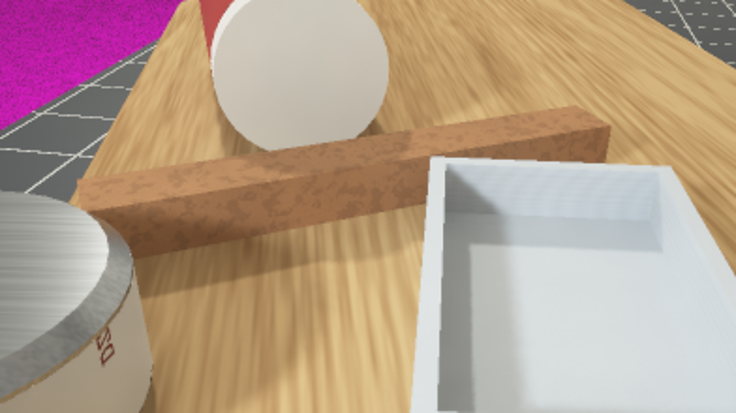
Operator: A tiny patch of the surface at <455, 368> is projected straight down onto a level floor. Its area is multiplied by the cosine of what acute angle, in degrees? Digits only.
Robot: 0
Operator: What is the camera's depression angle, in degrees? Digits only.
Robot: 28
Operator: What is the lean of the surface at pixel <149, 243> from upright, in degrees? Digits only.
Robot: 0
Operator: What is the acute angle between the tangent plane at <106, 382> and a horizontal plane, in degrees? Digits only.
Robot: 90
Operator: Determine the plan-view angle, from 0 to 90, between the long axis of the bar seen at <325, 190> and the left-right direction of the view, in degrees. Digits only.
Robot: 21
